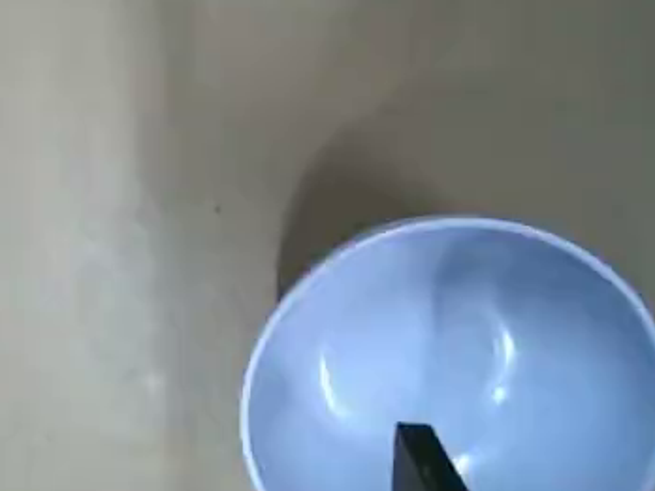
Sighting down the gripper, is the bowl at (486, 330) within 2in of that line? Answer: No.
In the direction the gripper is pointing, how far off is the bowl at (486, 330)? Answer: ~0.112m.
